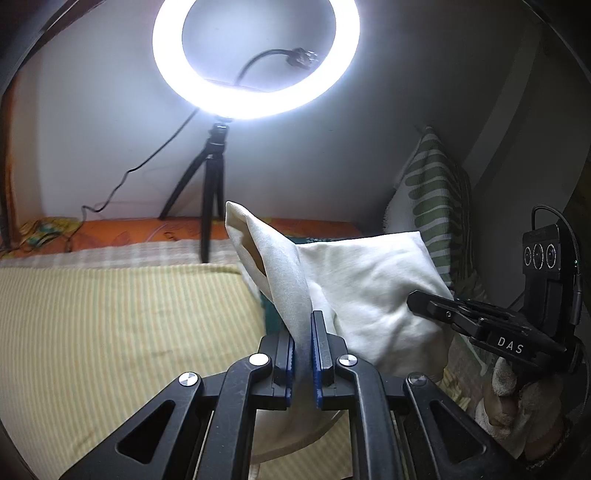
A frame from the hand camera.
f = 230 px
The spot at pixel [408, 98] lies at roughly 43.6 centimeters from the camera.
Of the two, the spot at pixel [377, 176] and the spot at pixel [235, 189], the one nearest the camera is the spot at pixel [235, 189].
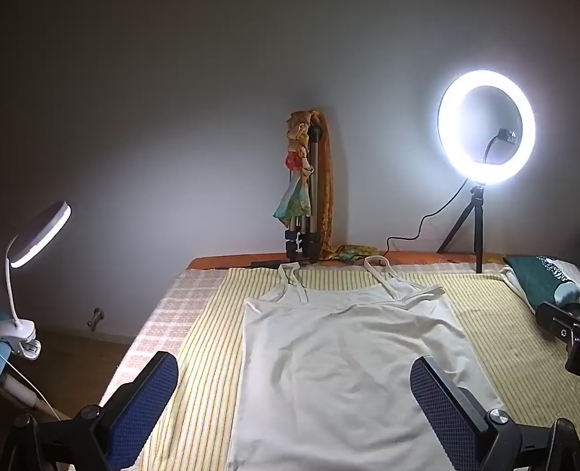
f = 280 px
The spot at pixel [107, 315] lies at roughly 83.0 centimeters from the camera.
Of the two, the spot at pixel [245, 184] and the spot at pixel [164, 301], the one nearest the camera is the spot at pixel [164, 301].
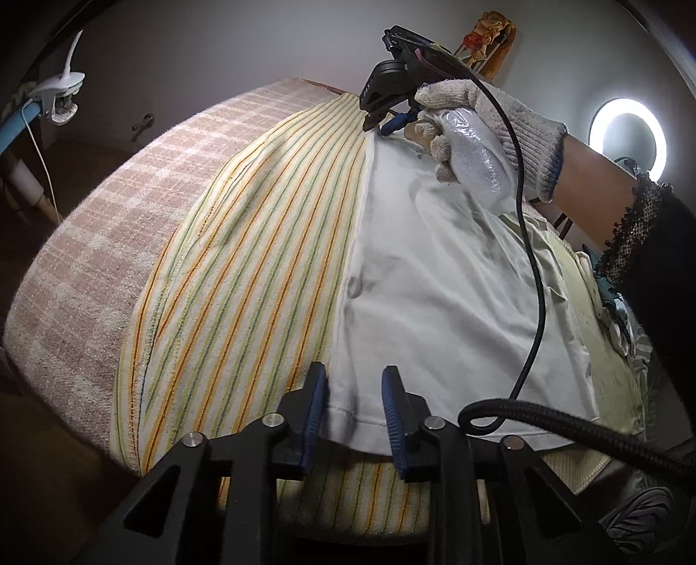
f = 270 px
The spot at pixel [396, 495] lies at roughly 10.4 centimeters from the camera.
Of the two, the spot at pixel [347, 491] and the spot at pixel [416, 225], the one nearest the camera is the spot at pixel [347, 491].
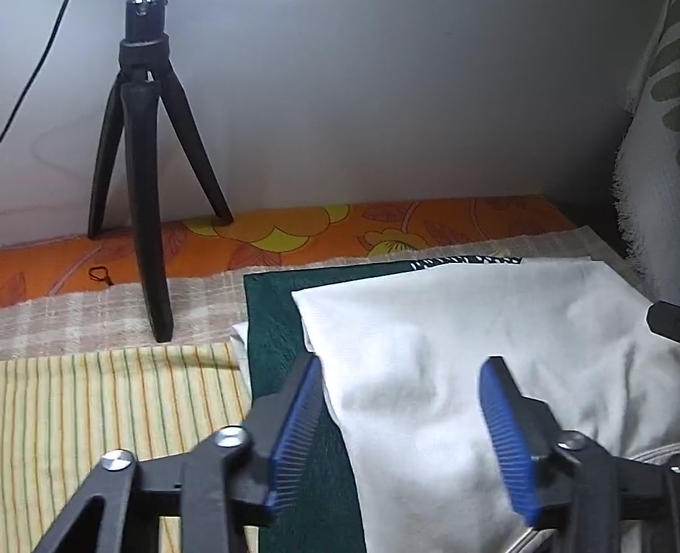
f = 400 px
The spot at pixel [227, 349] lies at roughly 23.5 centimeters from the camera.
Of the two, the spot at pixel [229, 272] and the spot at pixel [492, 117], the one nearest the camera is the spot at pixel [229, 272].
